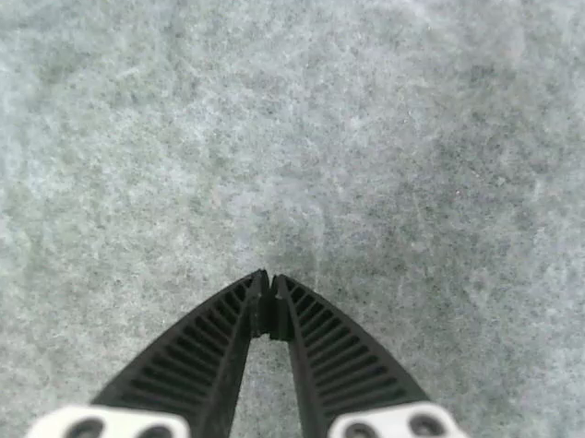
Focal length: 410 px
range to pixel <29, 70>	14.2 centimeters.
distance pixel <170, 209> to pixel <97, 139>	3.4 centimeters.
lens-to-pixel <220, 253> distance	13.8 centimeters.
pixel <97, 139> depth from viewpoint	14.0 centimeters.
